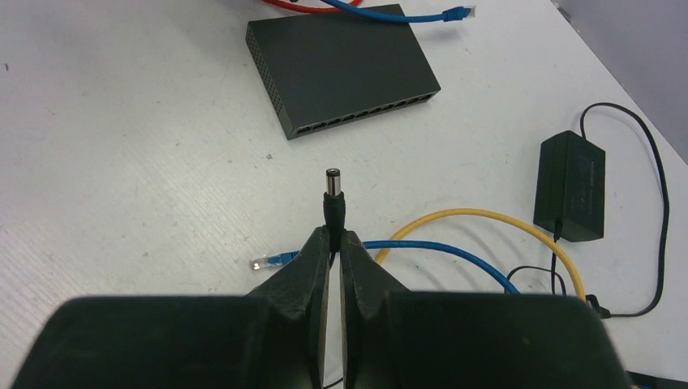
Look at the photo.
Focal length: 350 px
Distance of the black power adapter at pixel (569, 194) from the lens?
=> 0.350 m
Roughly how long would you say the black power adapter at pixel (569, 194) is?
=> 0.116 m
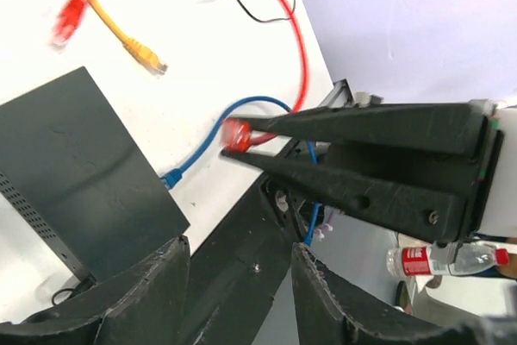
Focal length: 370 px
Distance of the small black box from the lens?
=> 0.254 m
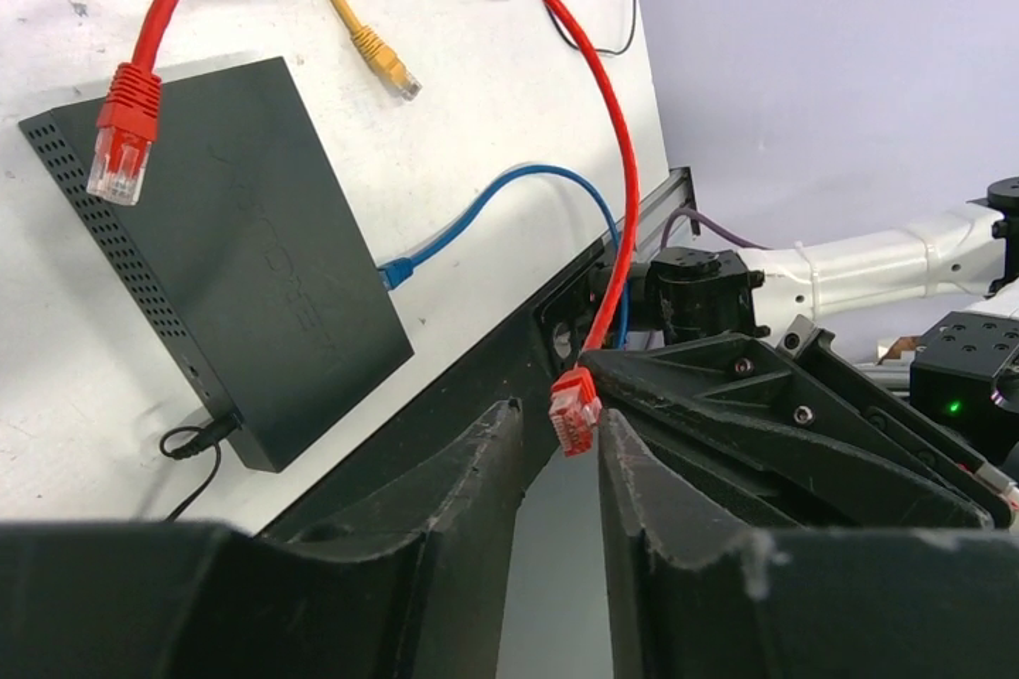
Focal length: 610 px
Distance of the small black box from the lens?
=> 0.253 m
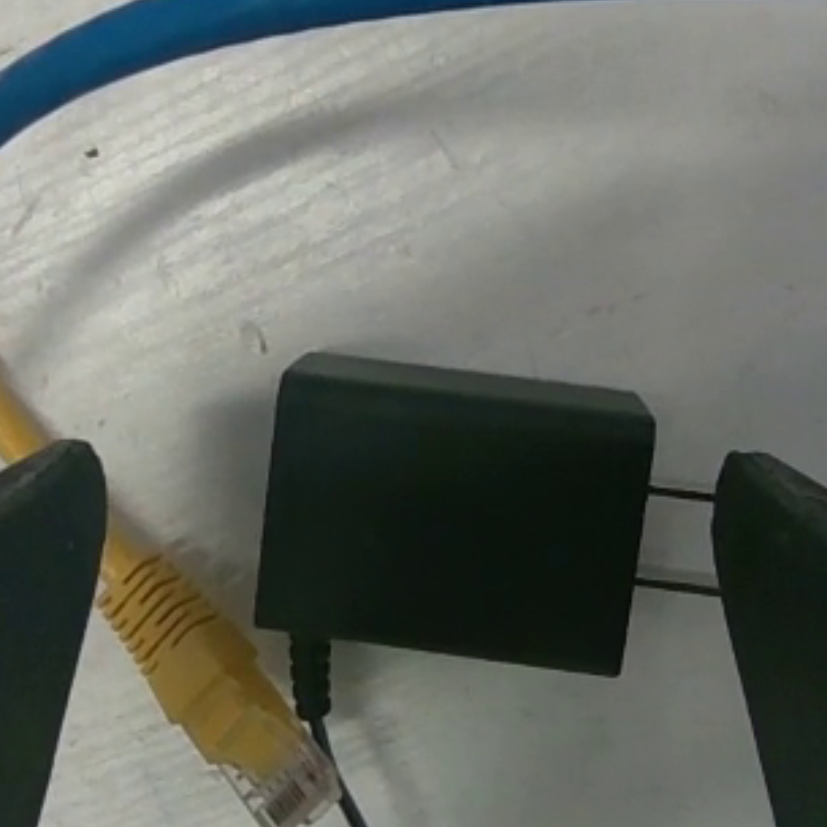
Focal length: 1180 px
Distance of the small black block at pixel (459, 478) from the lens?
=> 0.150 m
